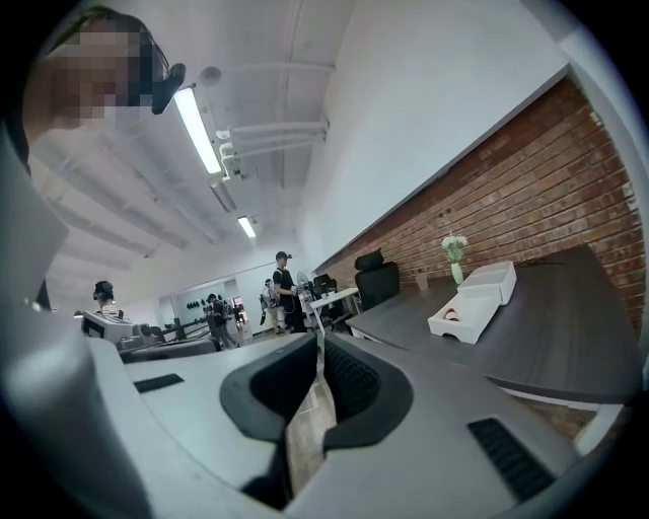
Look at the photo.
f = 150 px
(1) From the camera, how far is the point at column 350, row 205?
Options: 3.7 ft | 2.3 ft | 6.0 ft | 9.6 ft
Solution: 6.0 ft
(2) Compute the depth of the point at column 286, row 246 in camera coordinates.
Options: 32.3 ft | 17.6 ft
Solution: 17.6 ft
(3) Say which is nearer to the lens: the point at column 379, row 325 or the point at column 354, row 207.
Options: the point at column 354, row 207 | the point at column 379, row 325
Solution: the point at column 379, row 325
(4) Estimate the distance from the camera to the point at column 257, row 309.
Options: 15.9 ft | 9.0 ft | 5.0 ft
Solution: 15.9 ft
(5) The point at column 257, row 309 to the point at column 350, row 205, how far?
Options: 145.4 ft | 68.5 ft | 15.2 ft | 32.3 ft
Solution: 15.2 ft
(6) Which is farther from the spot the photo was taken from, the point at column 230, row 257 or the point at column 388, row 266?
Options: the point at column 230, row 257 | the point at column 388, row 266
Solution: the point at column 230, row 257
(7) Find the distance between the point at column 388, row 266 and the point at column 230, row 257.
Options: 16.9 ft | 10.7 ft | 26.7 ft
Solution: 16.9 ft
